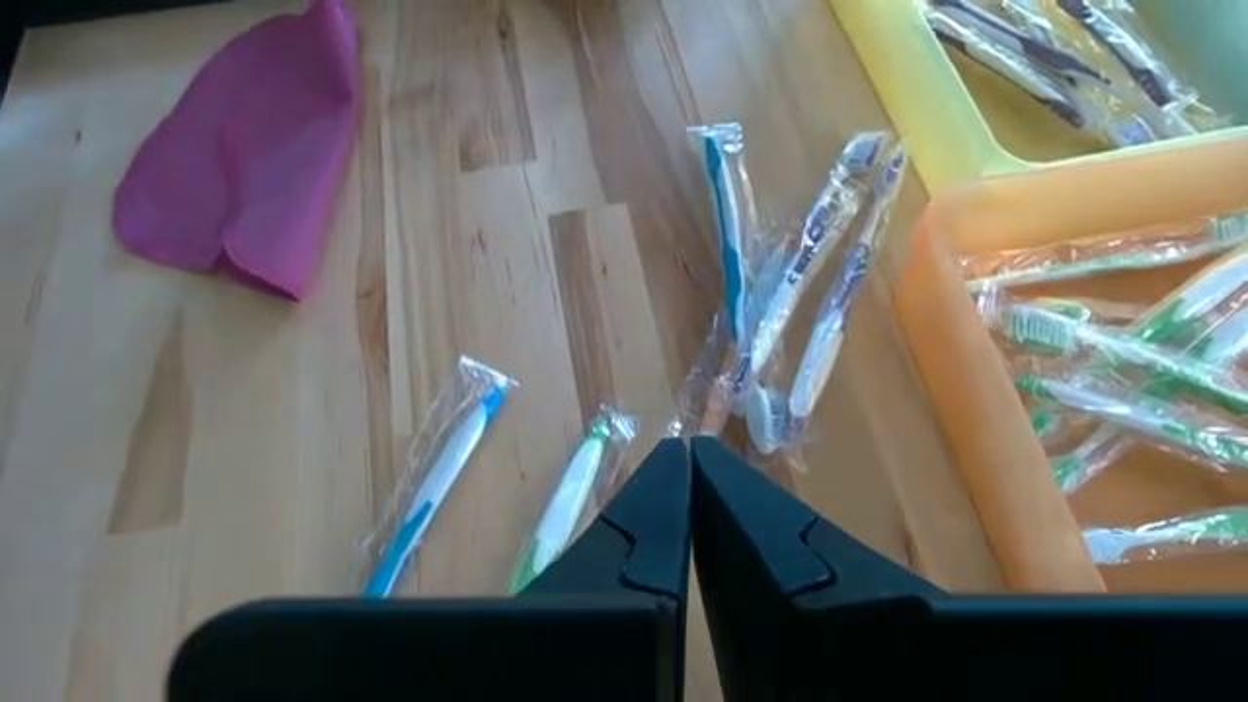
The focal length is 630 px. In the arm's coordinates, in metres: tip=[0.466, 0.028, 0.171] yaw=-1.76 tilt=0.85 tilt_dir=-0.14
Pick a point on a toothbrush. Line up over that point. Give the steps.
Toothbrush: at (821, 353)
Where the gripper would land: (687, 591)
Error right in the image ≈ 0.064 m
Error up in the image ≈ 0.100 m
Image right, in the arm's axes = (cos(yaw), sin(yaw)) = (cos(-1.76), sin(-1.76)) = (-0.188, -0.982)
Image up, in the arm's axes = (-sin(yaw), cos(yaw)) = (0.982, -0.188)
Move = error right * image right + error up * image up = 0.064 * (-0.188, -0.982) + 0.100 * (0.982, -0.188) = (0.086, -0.082) m
Goal = tip + move = (0.466, 0.028) + (0.086, -0.082) = (0.552, -0.054) m
Distance to move = sqrt(0.086^2 + (-0.082)^2) = 0.119 m
Lined up before moving (within 0.02 m)? 0.119 >= 0.02, so no
